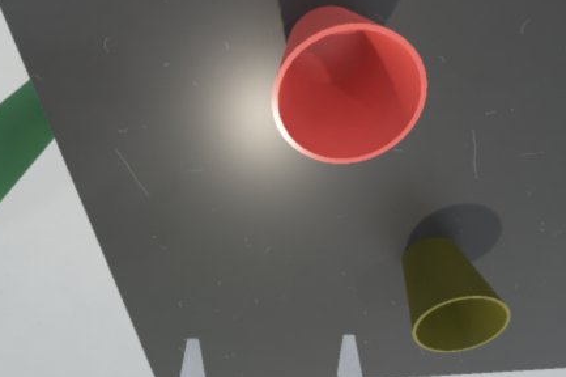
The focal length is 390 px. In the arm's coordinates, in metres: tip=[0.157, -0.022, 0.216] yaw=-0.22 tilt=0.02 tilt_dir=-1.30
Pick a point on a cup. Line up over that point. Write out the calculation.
Cup: pixel (347, 87)
Going straight down, the gripper lands at: (267, 72)
Error right in the picture: about 0.060 m
Error up in the picture: about -0.005 m
Picture right, in the arm's axes = (cos(yaw), sin(yaw)) = (cos(-0.22), sin(-0.22)) = (0.976, -0.218)
Picture up, in the arm's axes = (-sin(yaw), cos(yaw)) = (0.218, 0.976)
Move = error right * picture right + error up * picture up = 0.060 * (0.976, -0.218) + (-0.005) * (0.218, 0.976) = (0.057, -0.018) m
Target = tip + move = (0.157, -0.022) + (0.057, -0.018) = (0.214, -0.040) m
Length of the move = sqrt(0.057^2 + (-0.018)^2) = 0.060 m
Lined up before the move (within 0.02 m)? 0.060 >= 0.02, so no
